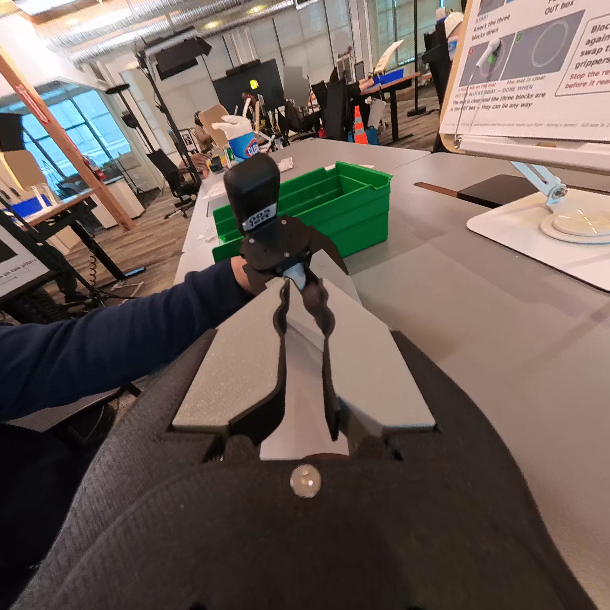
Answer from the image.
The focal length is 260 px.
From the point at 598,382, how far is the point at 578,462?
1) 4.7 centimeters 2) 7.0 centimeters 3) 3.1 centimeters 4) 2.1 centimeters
2
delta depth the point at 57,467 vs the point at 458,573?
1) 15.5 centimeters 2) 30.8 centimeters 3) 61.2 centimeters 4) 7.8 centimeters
2
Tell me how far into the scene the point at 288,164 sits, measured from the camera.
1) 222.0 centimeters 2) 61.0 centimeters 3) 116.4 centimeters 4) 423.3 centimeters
3
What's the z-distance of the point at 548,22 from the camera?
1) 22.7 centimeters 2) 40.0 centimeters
1
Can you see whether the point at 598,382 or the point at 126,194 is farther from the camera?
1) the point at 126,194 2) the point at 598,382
1
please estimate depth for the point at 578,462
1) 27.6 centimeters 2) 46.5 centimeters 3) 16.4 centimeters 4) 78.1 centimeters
3
